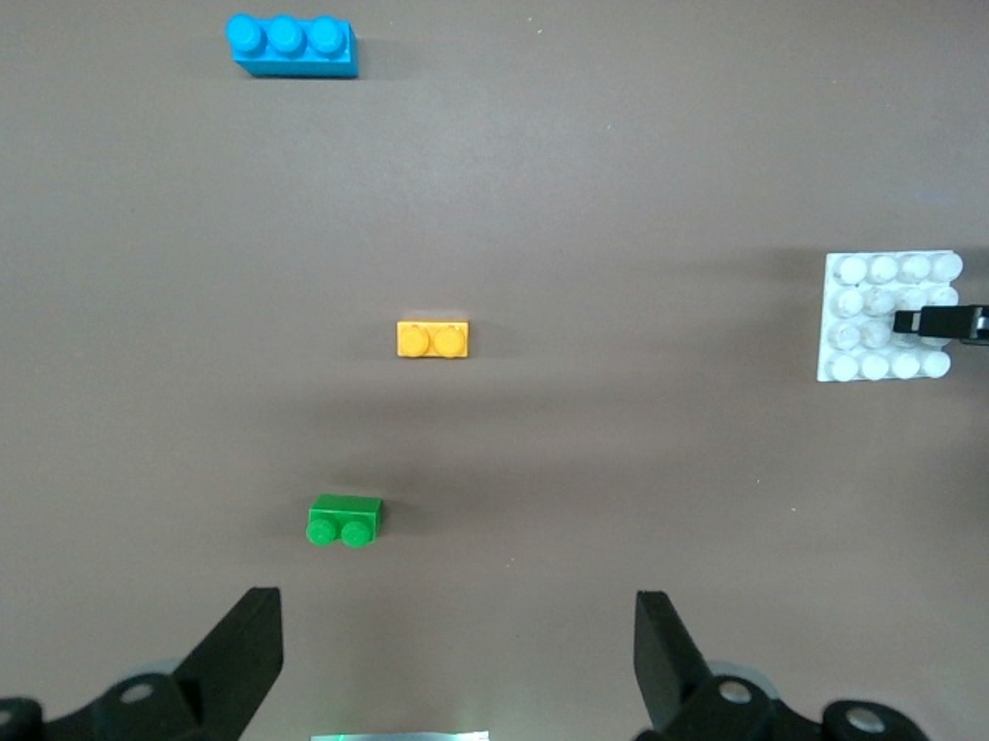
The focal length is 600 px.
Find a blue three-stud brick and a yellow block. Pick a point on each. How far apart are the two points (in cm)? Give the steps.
Blue three-stud brick: pixel (280, 47), depth ≈ 47.4 cm
Yellow block: pixel (421, 338), depth ≈ 52.7 cm
Gap across the image ≈ 25.3 cm
Depth gap = 52.7 − 47.4 = 5.3 cm
Total distance = √(gap across the image² + depth gap²) = √(25.3² + 5.3²) = 25.8 cm
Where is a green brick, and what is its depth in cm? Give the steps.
Location: (337, 517)
Edges: (310, 519), (379, 522)
Size in the image = √((379 − 310)² + (522 − 519)²) = 69 px
True size ≈ 6.4 cm
Distance from the camera = focal length × true size / size in the image = 600 × 6.4 / 69 = 55.7 cm
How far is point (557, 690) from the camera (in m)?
0.660
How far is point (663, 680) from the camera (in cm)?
12.2
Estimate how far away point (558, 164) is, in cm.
54.9
